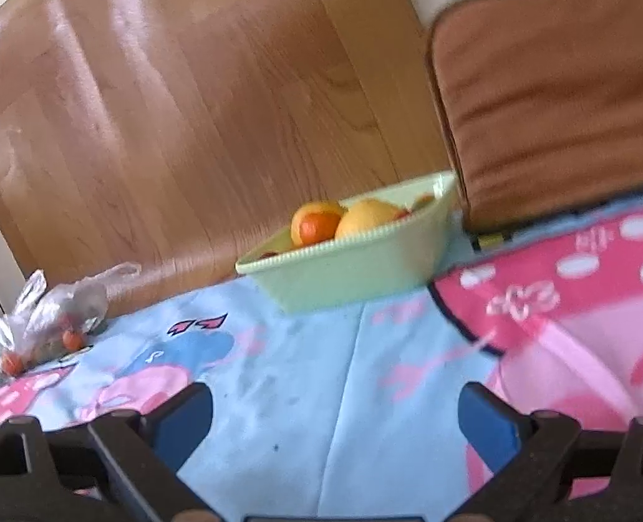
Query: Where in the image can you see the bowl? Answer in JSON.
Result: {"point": [363, 265]}
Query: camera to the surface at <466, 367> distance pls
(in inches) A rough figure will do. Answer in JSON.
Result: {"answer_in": 8}
